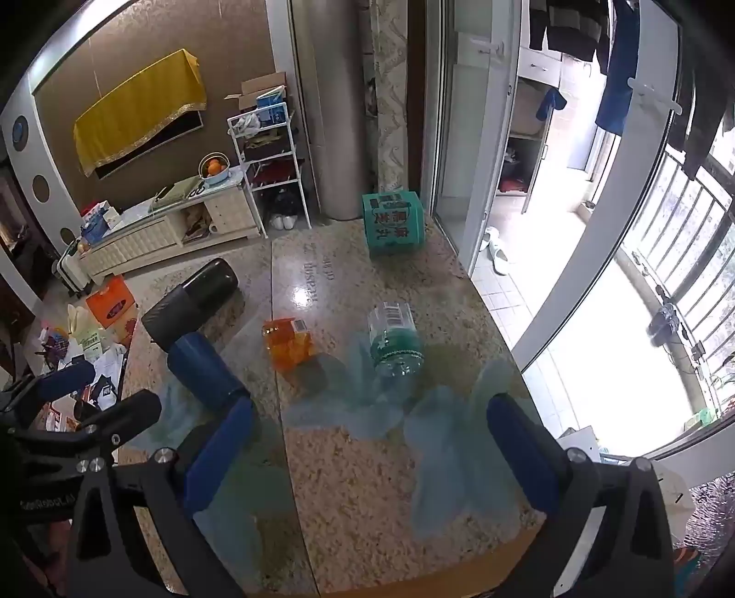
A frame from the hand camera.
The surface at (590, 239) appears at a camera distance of 45.7 centimetres.
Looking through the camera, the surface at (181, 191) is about 134.6 centimetres away.
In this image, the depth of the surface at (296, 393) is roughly 35.2 centimetres.
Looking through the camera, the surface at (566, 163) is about 142.2 centimetres away.
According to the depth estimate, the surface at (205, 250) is 170.0 centimetres from the camera.
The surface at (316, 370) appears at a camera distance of 37.0 centimetres.
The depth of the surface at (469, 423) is 31.7 centimetres.
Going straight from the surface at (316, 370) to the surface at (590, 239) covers 60.4 centimetres.
